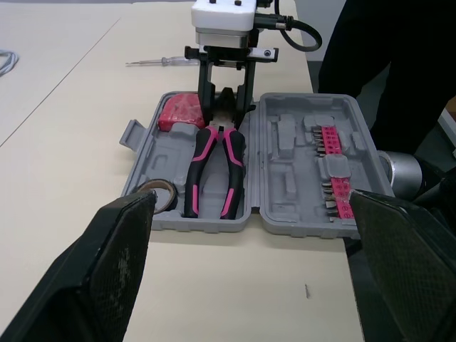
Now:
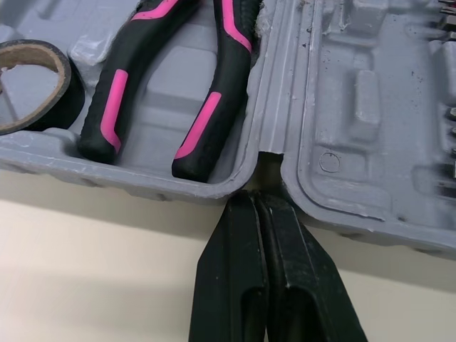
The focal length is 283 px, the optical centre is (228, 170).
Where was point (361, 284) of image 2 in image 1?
[204, 257]
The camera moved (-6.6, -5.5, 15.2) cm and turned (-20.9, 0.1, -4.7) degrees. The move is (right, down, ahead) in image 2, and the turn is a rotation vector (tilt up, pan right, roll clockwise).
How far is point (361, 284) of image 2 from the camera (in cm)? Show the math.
In image 1: (204, 257)
Lens distortion: small
Without the rotation = (204, 257) rotated by (20.9, -0.1, 4.7) degrees = (202, 149)
Shift in x = 202 - 361 = -159 px
Pixels from centre = 202 - 228 = -26 px
Depth = (focal length × move right - pixels from centre × move ahead) / shift = (283 × (-6.6) - (-26) × 15.2) / (-159) = (-1867.8 - (-395.2)) / (-159) = -1472.6 / (-159) = 9.3 cm
